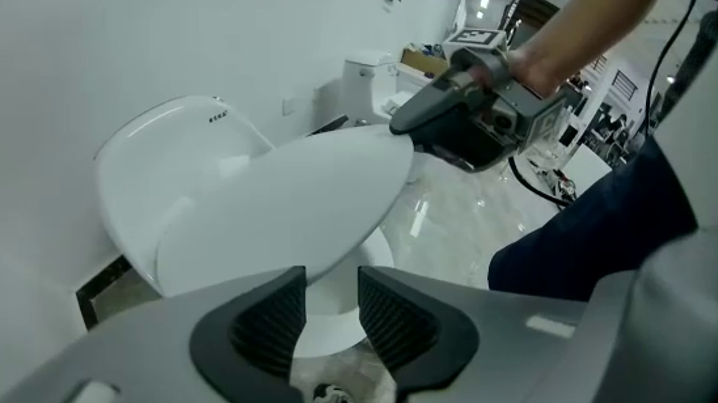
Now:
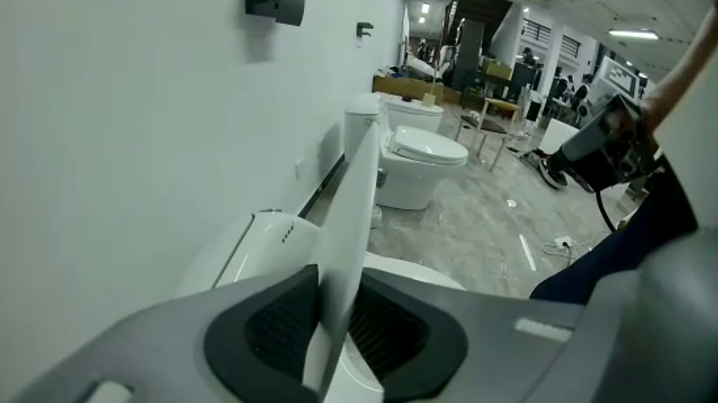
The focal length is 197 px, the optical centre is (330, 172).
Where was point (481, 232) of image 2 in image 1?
[463, 224]
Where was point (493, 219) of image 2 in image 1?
[482, 216]
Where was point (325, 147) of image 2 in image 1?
[324, 95]
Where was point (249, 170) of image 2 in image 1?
[229, 84]
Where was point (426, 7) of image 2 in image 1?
[485, 1]
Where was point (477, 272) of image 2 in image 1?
[441, 260]
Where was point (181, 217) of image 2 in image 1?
[156, 101]
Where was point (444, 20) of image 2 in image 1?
[502, 19]
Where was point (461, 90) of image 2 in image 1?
hidden
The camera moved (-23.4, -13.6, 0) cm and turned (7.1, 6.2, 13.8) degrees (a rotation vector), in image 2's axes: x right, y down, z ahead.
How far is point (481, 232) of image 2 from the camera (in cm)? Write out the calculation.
In image 1: (463, 224)
Lens distortion: too large to triangulate
Estimated depth ≈ 107.9 cm
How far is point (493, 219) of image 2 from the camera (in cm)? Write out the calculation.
In image 1: (482, 216)
Lens distortion: too large to triangulate
Estimated depth ≈ 117.3 cm
